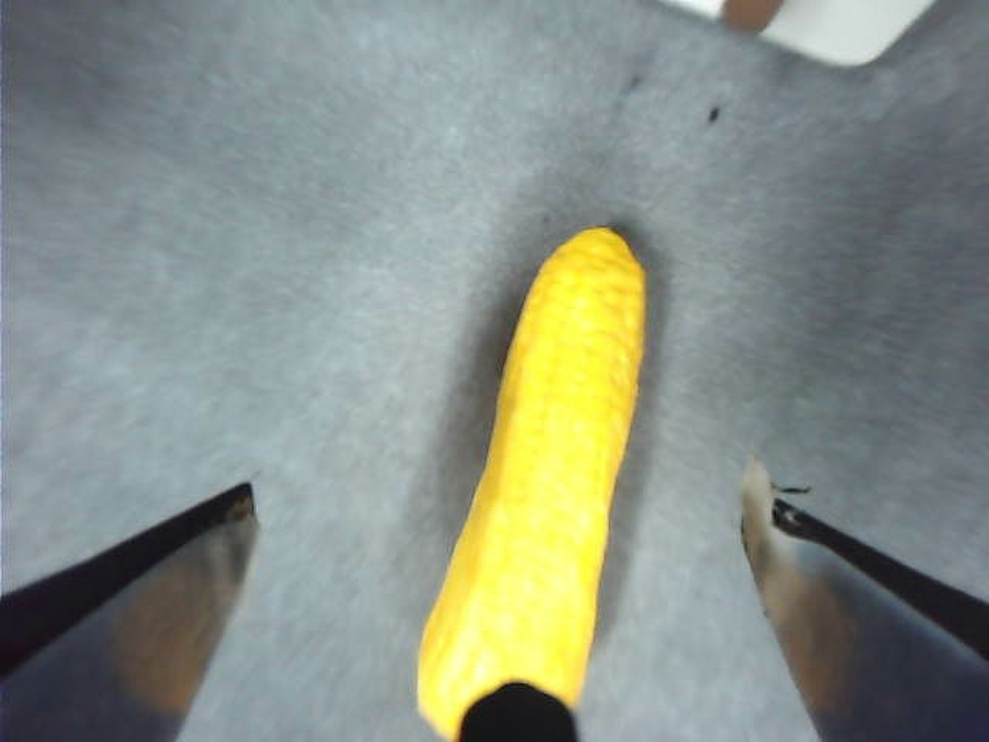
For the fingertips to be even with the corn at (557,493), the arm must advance 2.8 cm.
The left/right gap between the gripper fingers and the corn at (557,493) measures 1.2 cm right.
